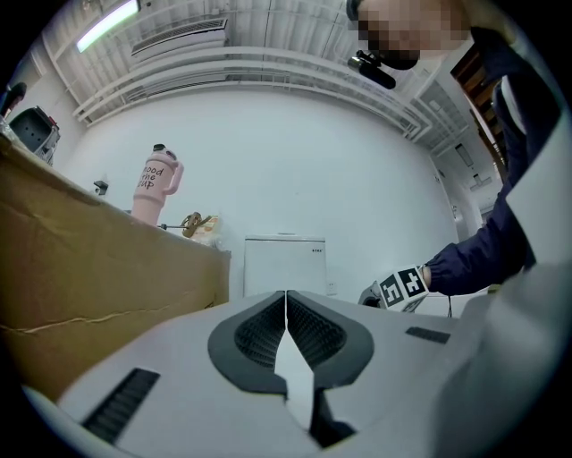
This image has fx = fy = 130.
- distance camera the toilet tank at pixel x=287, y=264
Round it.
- 55 centimetres
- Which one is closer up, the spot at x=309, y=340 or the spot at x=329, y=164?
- the spot at x=309, y=340
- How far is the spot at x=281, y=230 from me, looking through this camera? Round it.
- 81 centimetres
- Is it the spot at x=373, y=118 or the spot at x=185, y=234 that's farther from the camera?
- the spot at x=373, y=118
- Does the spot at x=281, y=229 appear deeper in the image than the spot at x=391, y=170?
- no
